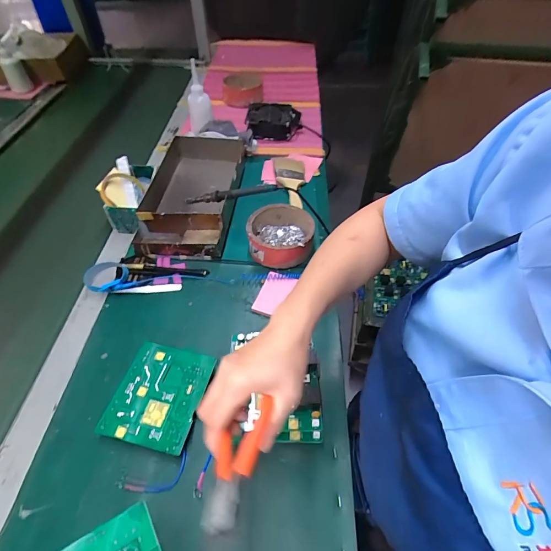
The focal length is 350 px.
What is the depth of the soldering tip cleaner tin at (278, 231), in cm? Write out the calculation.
Edges: (245, 230), (315, 230)
Physical span parallel to the image plane ≈ 13.0 cm
Span in pixels = 315 - 245 = 70 px
Depth = focal length × physical span / span in pixels = 350 × 13.0 / 70 = 65.0 cm
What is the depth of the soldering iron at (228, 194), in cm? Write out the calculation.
Edges: (186, 200), (283, 187)
Physical span parallel to the image plane ≈ 18.9 cm
Span in pixels = √((283 - 186)² + (200 - 187)²) = 98 px
Depth = focal length × physical span / span in pixels = 350 × 18.9 / 98 = 67.5 cm
